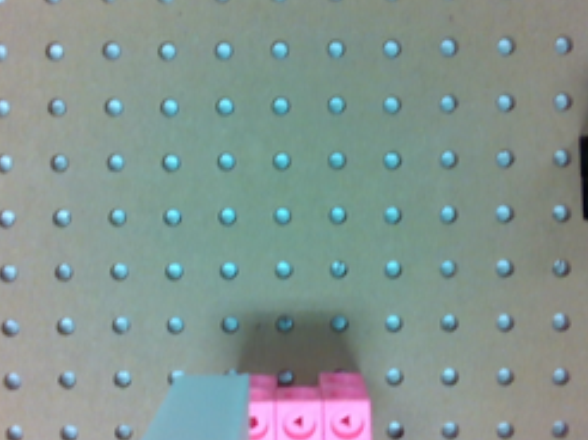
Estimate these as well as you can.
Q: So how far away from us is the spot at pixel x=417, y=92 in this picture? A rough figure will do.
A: about 0.33 m
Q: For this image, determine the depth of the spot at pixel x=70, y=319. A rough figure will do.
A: about 0.34 m
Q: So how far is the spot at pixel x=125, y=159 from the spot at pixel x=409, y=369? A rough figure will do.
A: about 0.16 m
